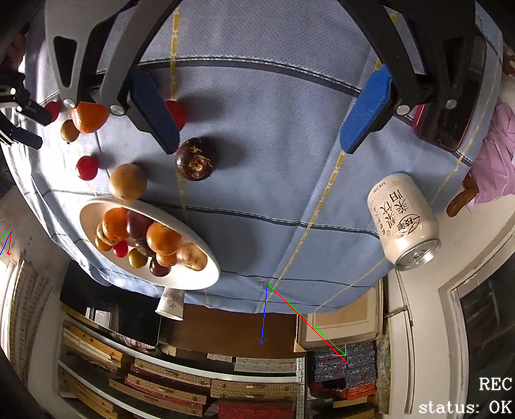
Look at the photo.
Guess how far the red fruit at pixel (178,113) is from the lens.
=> around 13.1 centimeters
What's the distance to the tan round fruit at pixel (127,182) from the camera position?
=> around 16.7 centimeters
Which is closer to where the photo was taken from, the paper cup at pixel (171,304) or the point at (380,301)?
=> the paper cup at pixel (171,304)
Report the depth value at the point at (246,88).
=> around 13.5 centimeters
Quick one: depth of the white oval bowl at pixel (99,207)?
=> around 22.3 centimeters
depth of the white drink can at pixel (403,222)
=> around 14.1 centimeters
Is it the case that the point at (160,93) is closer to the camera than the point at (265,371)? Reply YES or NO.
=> YES
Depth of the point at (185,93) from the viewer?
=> around 13.7 centimeters
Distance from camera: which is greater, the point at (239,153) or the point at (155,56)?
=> the point at (239,153)
